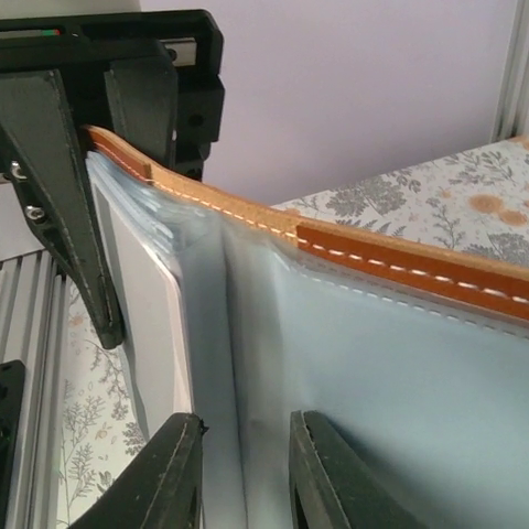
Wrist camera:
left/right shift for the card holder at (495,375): 3.0 centimeters right.
